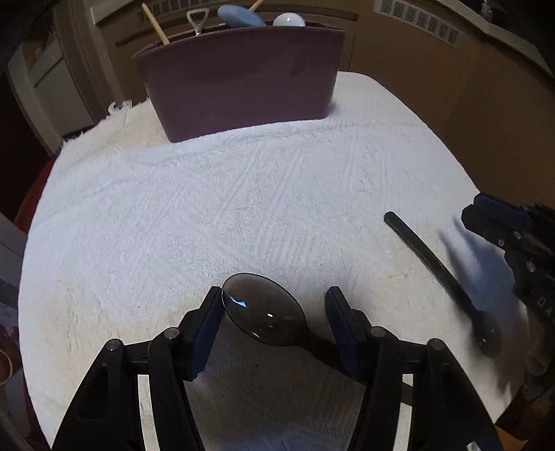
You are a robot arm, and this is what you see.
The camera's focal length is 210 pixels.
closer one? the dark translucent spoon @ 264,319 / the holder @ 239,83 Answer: The dark translucent spoon
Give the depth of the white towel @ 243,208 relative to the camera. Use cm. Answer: 15.1 centimetres
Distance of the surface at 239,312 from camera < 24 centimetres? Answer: Yes
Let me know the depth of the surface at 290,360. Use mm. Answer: 107 millimetres
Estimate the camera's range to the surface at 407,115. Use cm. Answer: 22.1 centimetres
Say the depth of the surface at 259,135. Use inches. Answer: 7.3 inches
